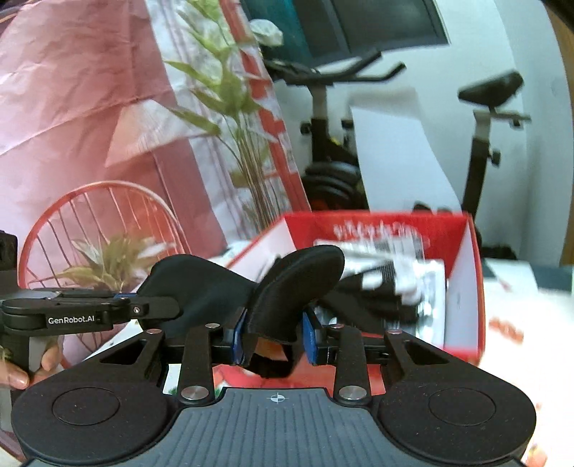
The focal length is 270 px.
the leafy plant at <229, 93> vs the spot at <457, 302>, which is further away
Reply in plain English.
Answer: Between the leafy plant at <229, 93> and the spot at <457, 302>, the more distant from the lens is the leafy plant at <229, 93>.
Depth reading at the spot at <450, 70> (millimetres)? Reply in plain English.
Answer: The spot at <450, 70> appears at a camera distance of 696 mm.
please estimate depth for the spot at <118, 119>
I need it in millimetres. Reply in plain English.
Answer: The distance between the camera and the spot at <118, 119> comes out to 458 mm.
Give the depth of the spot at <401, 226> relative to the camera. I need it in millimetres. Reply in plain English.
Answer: Along the camera's viewing axis, the spot at <401, 226> is 352 mm out.
